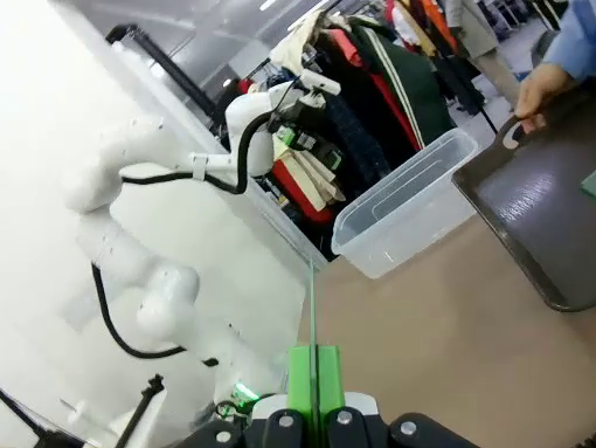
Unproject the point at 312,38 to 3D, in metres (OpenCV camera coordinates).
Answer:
(0.064, -0.879, 1.858)

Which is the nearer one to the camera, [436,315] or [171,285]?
[436,315]

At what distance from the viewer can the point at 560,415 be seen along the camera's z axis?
0.297 m

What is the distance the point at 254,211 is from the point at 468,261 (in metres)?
1.677

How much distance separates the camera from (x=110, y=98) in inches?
72.19

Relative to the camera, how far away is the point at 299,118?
771 mm

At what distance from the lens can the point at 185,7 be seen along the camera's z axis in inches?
131.53

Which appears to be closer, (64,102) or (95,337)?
(64,102)

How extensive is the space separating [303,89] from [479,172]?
37.3 cm

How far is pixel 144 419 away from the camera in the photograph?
3.851 feet

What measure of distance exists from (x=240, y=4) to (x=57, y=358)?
3.976 meters

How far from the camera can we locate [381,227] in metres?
0.711

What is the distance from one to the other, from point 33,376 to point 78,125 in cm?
173.3

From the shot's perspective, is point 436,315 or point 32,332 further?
point 32,332

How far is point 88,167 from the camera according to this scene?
2.712ft

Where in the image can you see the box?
[401,202]

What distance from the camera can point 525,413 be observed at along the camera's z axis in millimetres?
329

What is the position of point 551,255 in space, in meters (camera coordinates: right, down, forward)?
(0.260, 0.029, 0.379)
